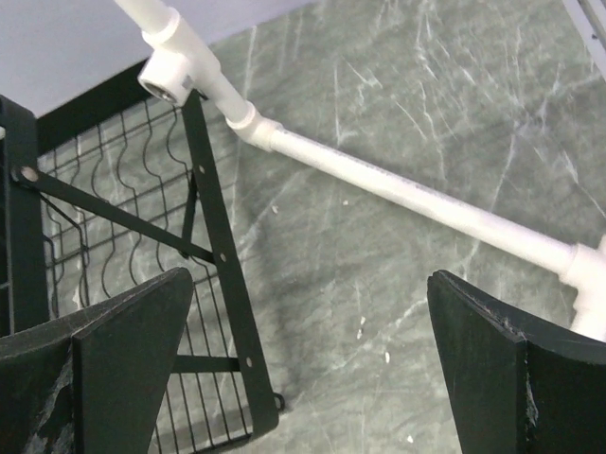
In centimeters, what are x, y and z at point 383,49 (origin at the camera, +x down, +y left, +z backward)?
(-19.8, -9.1, -45.3)

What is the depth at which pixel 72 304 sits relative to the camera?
0.49m

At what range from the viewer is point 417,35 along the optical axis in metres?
0.44

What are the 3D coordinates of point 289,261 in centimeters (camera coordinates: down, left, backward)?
(3.5, 1.3, -41.9)

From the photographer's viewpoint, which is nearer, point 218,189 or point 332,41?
point 218,189

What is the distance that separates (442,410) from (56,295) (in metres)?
0.45

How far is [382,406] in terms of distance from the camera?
352 mm

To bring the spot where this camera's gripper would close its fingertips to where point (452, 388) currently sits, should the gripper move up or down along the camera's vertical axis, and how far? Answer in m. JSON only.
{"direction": "down", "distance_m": 0.030}

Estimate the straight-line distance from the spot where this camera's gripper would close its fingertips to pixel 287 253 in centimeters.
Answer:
27.4

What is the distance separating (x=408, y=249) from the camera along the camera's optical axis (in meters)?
0.38

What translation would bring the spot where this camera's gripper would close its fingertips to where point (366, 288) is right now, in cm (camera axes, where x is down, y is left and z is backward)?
(4.0, -5.8, -23.6)

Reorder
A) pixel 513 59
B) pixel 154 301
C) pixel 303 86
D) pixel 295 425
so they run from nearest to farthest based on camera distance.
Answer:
1. pixel 154 301
2. pixel 295 425
3. pixel 513 59
4. pixel 303 86

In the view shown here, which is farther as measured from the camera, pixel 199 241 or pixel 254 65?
pixel 254 65

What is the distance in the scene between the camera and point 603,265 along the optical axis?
299 millimetres

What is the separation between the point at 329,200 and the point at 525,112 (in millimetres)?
208

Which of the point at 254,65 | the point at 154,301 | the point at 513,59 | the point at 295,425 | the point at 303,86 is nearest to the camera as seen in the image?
the point at 154,301

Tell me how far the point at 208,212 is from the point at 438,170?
224mm

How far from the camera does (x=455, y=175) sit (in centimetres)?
38.7

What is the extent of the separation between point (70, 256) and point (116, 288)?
8.6 cm

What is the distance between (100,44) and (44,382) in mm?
557

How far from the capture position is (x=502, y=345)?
84 millimetres

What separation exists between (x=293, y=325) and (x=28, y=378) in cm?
33.6

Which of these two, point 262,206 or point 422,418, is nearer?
point 422,418

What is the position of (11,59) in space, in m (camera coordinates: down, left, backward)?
(-0.209, 0.361, -0.524)

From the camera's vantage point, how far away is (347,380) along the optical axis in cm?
36.8

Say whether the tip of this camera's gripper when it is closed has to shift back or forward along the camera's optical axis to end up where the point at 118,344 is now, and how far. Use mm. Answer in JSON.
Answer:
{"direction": "back", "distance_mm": 48}

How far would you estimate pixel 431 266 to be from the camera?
372 mm
